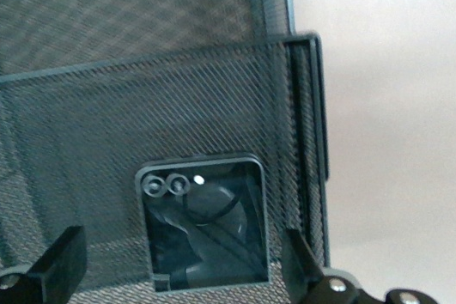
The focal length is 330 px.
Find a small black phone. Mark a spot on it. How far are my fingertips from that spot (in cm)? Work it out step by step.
Where the fingertips would meet: at (187, 236), depth: about 16.4 cm
Small black phone: at (205, 225), depth: about 19.2 cm
Forward = object depth - fingertip depth = 19.2 - 16.4 = 2.8 cm
Right of the fingertips: about 0.9 cm
Down from the fingertips: about 0.4 cm
Straight-line distance = sqrt(forward^2 + right^2 + down^2) = sqrt(2.8^2 + 0.9^2 + 0.4^2) = 3.0 cm
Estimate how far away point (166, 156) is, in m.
0.322
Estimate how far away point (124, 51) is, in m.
0.304
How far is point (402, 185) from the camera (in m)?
0.350
